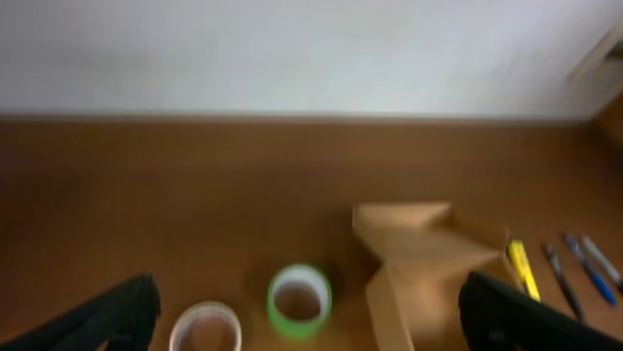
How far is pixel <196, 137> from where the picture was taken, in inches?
about 26.0 in
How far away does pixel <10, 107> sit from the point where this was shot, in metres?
about 0.619 m
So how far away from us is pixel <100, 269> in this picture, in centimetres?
about 46.7 cm
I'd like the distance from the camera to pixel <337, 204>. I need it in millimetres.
about 609 mm
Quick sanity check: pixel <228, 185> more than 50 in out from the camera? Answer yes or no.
no
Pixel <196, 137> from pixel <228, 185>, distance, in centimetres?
about 14.4 cm
